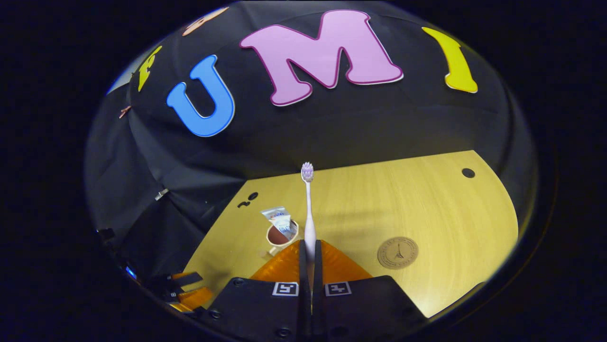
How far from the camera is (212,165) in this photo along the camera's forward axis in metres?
0.641

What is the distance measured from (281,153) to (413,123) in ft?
1.537

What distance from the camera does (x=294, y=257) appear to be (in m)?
0.101

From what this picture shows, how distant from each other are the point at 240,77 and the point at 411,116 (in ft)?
1.672

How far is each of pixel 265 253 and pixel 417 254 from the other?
0.336m

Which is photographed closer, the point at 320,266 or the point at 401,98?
the point at 320,266

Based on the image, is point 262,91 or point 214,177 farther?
point 214,177

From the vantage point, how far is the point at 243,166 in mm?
631

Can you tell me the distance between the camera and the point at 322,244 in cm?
12.4

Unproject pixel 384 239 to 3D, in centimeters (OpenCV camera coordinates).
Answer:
(18.3, 16.7, 28.7)

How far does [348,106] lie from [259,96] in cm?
24.9

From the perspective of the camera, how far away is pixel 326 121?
418 mm

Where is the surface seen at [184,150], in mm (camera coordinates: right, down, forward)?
(-578, -135, 559)

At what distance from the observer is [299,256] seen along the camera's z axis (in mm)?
102

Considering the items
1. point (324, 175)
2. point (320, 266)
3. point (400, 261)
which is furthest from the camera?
point (324, 175)

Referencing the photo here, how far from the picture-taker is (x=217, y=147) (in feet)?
1.784

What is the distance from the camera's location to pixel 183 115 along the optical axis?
15.92 inches
